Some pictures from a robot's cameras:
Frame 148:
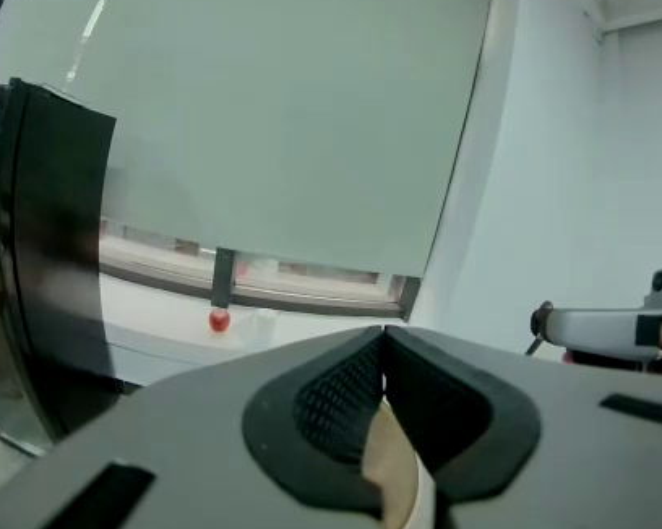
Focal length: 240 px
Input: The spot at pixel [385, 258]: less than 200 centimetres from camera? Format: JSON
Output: {"value": true}
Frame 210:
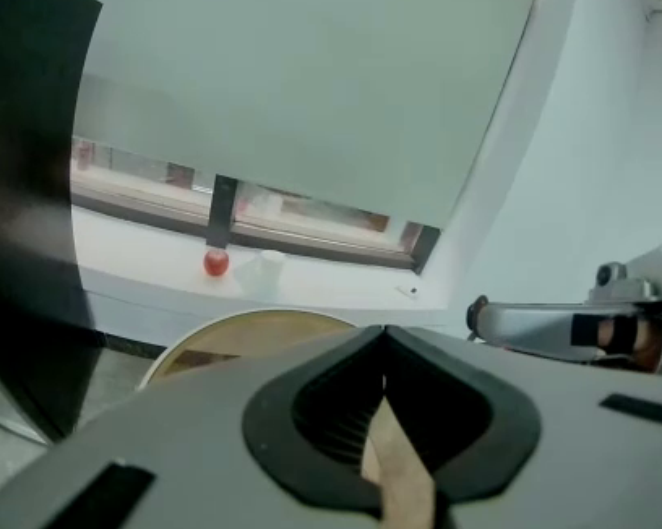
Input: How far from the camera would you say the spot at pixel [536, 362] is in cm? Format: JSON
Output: {"value_cm": 6.0}
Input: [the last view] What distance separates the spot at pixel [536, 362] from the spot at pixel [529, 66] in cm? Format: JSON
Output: {"value_cm": 118.8}
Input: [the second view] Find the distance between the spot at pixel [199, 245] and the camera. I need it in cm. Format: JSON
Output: {"value_cm": 88.6}
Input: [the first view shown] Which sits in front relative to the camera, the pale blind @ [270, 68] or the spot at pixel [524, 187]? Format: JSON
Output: {"value": "pale blind @ [270, 68]"}
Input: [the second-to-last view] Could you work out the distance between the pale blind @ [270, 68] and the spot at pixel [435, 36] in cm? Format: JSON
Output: {"value_cm": 77.3}
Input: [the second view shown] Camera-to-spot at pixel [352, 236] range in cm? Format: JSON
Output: {"value_cm": 121.8}
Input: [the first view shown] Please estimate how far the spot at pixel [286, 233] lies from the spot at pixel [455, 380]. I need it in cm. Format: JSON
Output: {"value_cm": 94.5}
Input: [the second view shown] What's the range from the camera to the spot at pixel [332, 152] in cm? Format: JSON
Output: {"value_cm": 74.7}
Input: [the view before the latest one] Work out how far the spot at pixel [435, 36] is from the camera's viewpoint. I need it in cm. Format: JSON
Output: {"value_cm": 73.9}
